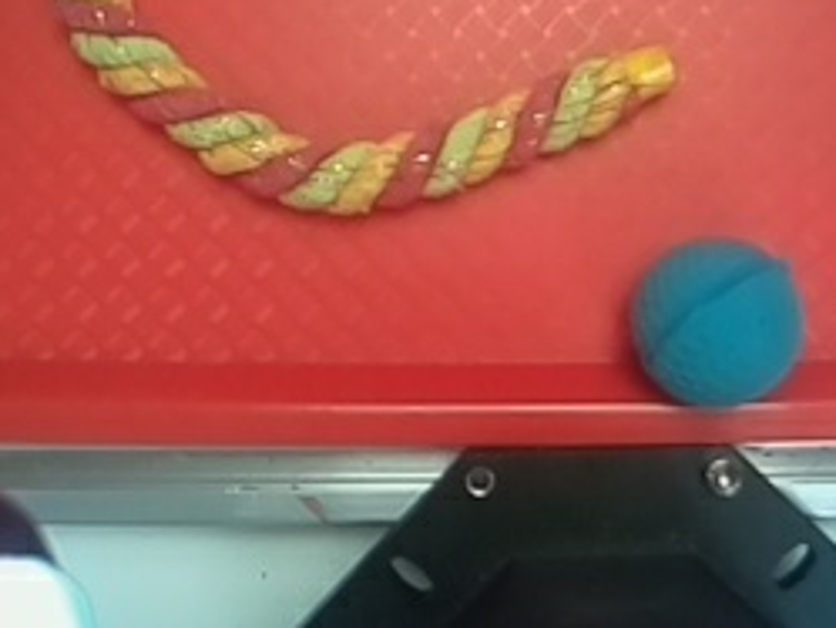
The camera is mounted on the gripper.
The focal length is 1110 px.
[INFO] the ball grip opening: 3.9cm
